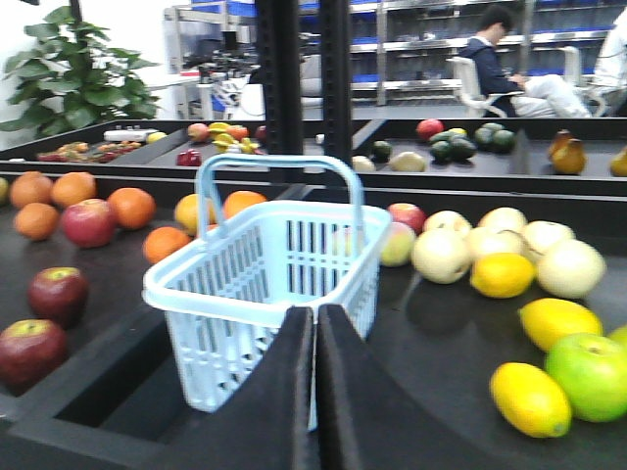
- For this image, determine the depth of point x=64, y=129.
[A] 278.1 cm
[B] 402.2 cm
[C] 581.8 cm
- A
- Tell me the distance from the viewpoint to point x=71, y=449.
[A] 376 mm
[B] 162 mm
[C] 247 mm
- A
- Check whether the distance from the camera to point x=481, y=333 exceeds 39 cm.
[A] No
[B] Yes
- B
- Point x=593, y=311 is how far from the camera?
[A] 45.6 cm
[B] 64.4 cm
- B
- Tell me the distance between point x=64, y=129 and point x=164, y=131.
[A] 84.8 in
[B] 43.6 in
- B
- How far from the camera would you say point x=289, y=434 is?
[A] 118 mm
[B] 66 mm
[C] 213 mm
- B
